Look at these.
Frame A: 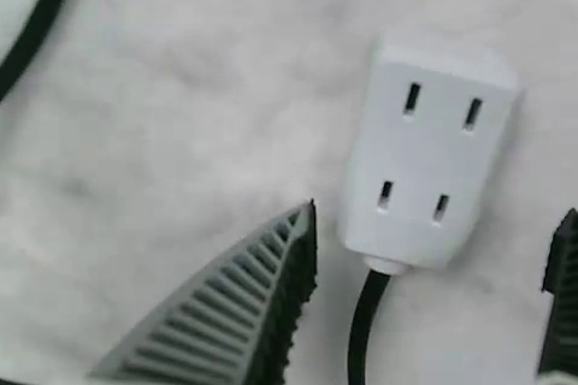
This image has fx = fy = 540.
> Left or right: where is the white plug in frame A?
right
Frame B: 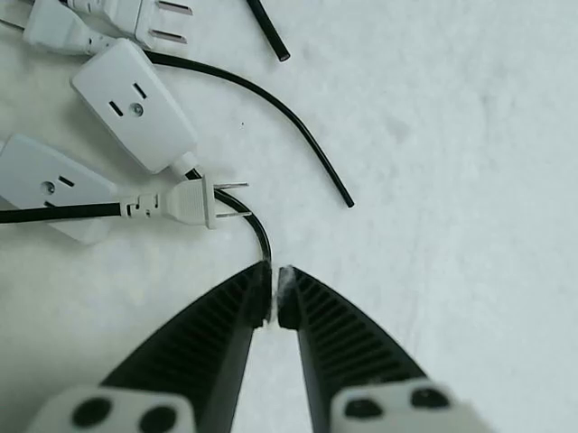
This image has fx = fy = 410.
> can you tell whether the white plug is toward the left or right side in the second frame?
left
